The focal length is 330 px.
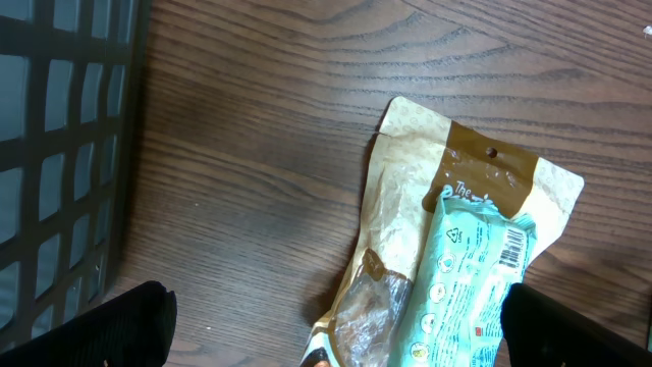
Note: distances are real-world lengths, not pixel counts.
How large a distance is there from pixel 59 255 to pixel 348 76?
0.183m

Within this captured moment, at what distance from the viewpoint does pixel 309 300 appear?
25.9 centimetres

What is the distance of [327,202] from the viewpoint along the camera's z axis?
23.8 cm

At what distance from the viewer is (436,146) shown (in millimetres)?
214

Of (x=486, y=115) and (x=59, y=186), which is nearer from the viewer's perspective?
(x=59, y=186)

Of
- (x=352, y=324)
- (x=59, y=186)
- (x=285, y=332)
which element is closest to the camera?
(x=59, y=186)

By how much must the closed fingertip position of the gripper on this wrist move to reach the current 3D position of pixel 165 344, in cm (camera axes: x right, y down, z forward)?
(-4.5, 1.1, -0.3)

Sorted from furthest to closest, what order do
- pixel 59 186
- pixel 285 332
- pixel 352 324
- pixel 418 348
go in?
pixel 285 332 > pixel 352 324 > pixel 418 348 > pixel 59 186

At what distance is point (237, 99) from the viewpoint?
217 millimetres

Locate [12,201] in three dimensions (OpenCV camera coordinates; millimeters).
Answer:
(-108, 6, 112)

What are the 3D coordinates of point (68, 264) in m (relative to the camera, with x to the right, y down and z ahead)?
(-0.128, 0.039, 0.161)

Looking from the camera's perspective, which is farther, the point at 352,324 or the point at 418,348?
the point at 352,324

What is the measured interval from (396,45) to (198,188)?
16.5cm

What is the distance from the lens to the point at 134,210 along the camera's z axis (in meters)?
0.236

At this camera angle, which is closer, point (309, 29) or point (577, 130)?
point (309, 29)

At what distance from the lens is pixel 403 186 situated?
0.211m

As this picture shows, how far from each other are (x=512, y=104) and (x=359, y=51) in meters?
0.110

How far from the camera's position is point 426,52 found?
0.211 m

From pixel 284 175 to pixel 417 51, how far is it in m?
0.120

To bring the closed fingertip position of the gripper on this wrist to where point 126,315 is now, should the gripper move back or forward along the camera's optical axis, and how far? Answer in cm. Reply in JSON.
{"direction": "back", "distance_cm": 2.0}

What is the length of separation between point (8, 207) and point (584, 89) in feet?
1.015

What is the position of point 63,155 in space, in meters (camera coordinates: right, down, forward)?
(-0.108, -0.012, 0.133)

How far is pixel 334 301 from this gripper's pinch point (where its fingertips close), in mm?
174

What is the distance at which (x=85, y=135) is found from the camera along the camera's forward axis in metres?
0.146

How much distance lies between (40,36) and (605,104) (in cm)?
30.5

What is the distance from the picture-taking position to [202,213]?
238 mm

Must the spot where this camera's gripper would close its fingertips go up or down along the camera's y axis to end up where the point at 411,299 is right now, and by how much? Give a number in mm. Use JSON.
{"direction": "down", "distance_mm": 39}
